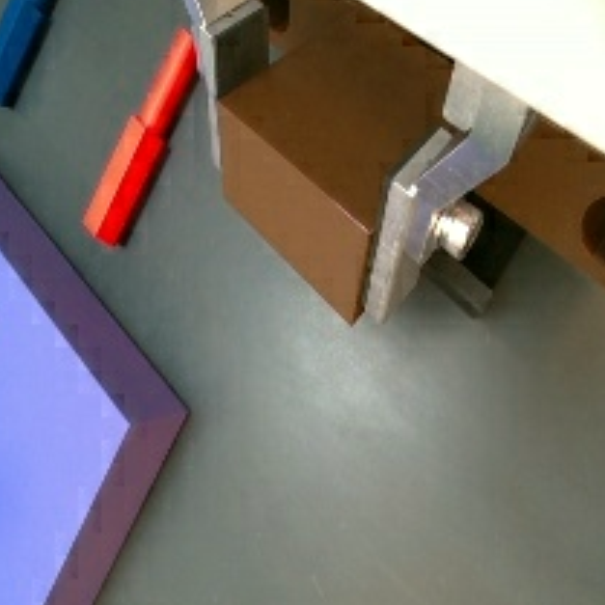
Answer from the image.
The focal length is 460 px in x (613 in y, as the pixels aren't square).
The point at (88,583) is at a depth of 24 cm.
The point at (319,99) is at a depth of 15 cm.
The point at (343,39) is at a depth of 17 cm.
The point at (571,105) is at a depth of 7 cm.
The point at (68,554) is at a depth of 21 cm.
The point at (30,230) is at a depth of 27 cm.
